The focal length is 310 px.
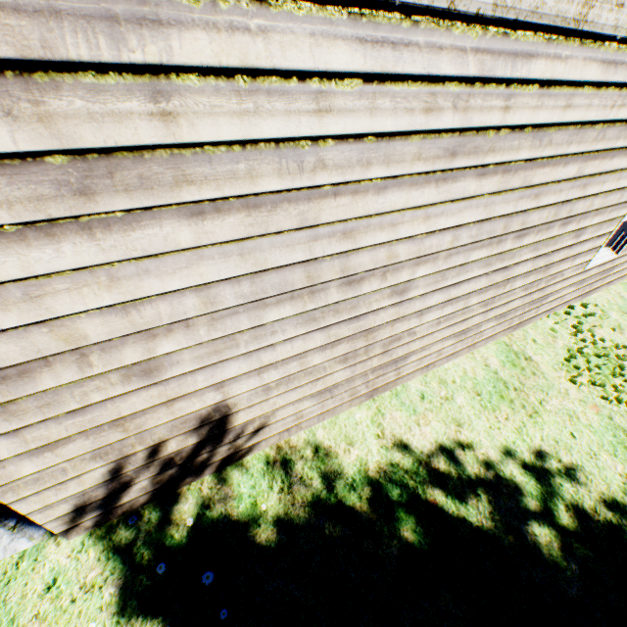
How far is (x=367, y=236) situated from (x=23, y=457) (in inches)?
102

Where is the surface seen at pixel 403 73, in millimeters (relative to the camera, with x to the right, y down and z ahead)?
(450, -1201, 1572)

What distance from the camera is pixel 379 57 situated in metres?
1.47

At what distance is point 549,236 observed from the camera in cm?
355

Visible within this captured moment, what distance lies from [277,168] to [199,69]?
1.64 ft

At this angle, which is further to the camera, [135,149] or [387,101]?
[387,101]

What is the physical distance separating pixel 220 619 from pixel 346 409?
2162mm

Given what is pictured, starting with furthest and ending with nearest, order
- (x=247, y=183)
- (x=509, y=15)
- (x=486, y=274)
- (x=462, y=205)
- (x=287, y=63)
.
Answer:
(x=486, y=274)
(x=462, y=205)
(x=509, y=15)
(x=247, y=183)
(x=287, y=63)

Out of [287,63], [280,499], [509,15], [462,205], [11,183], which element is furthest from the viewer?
[280,499]

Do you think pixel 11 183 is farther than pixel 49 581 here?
No

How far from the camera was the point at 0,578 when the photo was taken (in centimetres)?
251

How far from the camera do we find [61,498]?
7.63 ft

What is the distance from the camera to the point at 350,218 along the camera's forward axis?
1992 millimetres

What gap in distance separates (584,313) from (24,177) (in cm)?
751

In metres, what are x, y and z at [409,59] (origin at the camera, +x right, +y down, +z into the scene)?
(0.47, -1.25, 1.54)

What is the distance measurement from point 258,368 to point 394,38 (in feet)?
7.10

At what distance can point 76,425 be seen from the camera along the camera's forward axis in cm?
197

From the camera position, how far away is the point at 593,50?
210 centimetres

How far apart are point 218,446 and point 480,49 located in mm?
3448

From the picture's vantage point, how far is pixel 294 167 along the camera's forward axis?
1602 millimetres

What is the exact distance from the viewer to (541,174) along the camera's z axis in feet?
8.89

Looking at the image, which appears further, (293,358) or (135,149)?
(293,358)

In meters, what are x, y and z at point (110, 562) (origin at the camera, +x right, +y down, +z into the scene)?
(-1.71, 2.09, 2.63)
